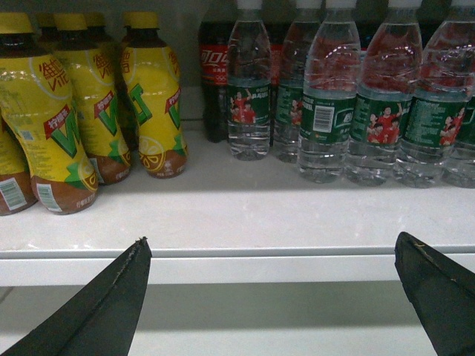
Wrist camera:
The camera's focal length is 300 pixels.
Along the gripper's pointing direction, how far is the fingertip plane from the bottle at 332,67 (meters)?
It's 0.280 m.
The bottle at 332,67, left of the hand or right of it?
Right for the bottle at 332,67.
